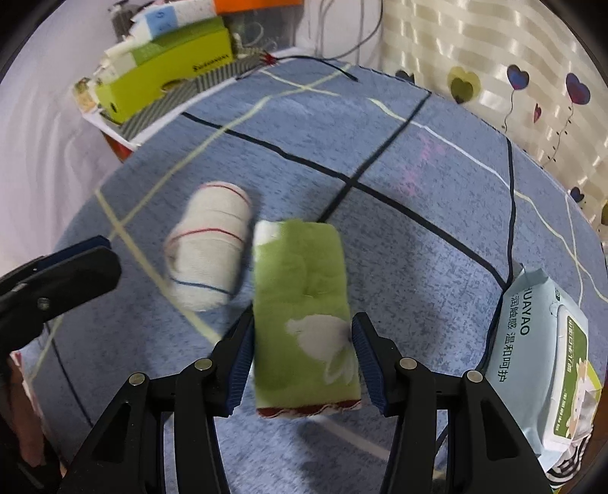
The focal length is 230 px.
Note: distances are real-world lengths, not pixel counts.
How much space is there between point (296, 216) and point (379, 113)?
0.192 m

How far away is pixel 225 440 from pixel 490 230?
0.898ft

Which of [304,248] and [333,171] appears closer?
[304,248]

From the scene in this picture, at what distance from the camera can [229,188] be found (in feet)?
0.473

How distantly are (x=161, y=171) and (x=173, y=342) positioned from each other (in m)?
0.180

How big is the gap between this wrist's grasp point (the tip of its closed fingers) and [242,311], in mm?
44

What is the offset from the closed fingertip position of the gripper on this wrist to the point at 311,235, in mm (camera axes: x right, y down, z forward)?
(4, -50, 6)

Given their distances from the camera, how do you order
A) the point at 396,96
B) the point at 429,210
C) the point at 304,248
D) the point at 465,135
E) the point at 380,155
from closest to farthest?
the point at 304,248 → the point at 429,210 → the point at 380,155 → the point at 465,135 → the point at 396,96

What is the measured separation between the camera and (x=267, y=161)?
202mm

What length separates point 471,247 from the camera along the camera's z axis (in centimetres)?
16.0

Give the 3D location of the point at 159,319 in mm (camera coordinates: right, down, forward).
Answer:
(-105, 44, 143)

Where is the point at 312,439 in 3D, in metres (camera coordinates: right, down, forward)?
(0.006, 0.109, 0.110)

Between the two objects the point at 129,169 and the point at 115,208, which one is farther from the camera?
the point at 129,169

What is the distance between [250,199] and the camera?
0.602ft

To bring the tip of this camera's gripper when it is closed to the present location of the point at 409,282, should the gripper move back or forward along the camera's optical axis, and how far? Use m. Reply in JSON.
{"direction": "forward", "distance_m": 0.022}

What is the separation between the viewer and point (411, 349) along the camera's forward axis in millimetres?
132

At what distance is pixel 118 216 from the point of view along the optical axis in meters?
0.186

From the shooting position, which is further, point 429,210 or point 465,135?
point 465,135

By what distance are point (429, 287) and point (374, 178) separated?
0.103 meters

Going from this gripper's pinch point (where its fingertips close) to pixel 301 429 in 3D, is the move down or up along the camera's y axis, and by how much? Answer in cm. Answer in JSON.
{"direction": "down", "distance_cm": 6.6}

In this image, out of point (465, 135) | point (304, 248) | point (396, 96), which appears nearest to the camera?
point (304, 248)

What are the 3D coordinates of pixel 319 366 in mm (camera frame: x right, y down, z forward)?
(8, 51, 101)

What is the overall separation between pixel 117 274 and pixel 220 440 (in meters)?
0.117

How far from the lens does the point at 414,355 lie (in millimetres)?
130

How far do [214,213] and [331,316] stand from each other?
0.089 metres

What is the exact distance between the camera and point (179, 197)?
190 mm

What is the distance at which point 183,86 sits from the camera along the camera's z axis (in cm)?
27.0
